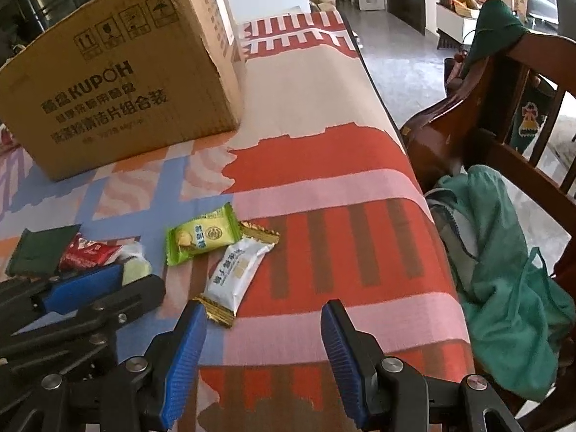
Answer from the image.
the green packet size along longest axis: 4.6 cm
